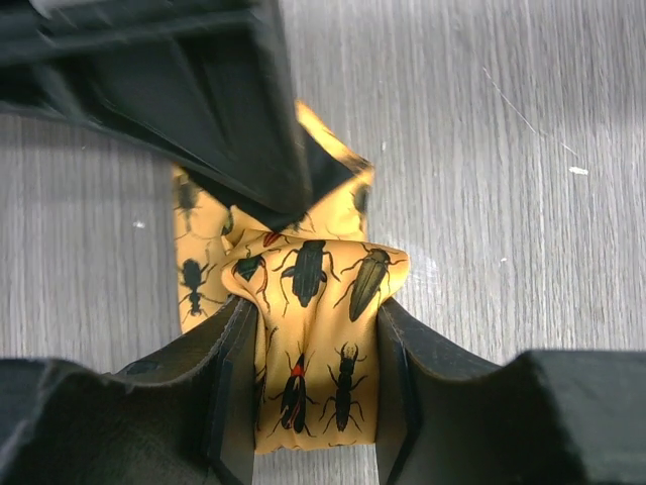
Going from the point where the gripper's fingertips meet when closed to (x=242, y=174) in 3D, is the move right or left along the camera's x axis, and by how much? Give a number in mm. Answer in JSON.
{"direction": "left", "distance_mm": 24}

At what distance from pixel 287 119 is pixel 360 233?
5.6cm

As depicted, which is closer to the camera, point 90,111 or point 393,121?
point 90,111

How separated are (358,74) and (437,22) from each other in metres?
0.044

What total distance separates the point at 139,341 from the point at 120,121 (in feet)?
0.294

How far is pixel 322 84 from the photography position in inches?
6.71

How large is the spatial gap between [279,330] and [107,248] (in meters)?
0.090

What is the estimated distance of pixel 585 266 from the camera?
0.580 ft

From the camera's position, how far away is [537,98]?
17.8cm

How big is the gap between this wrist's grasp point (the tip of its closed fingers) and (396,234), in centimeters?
4.6

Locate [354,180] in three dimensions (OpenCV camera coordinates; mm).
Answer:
(12, -25, 156)

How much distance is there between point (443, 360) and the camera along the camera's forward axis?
0.250 ft

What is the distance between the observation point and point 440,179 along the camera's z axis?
0.173m

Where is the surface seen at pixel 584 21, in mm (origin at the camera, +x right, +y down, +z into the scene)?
(120, -103, 181)

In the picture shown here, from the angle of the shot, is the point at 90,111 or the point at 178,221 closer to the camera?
the point at 90,111

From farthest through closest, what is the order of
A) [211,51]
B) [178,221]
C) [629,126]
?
1. [629,126]
2. [178,221]
3. [211,51]

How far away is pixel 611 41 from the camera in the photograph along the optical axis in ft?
0.595

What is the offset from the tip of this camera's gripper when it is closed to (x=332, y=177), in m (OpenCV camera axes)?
(0.007, -0.044, 0.005)

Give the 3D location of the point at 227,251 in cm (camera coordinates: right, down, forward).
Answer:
(-3.7, 0.2, 15.3)

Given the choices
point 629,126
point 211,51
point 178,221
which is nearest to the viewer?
point 211,51

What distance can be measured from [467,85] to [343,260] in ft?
0.353

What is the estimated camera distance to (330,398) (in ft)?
0.387

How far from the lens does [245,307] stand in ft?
0.378

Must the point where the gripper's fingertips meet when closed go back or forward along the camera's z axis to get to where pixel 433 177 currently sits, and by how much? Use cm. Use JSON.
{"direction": "forward", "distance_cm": 2.4}

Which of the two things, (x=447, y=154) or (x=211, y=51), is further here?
(x=447, y=154)

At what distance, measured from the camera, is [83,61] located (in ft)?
0.341

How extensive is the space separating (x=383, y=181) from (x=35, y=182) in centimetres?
14.4
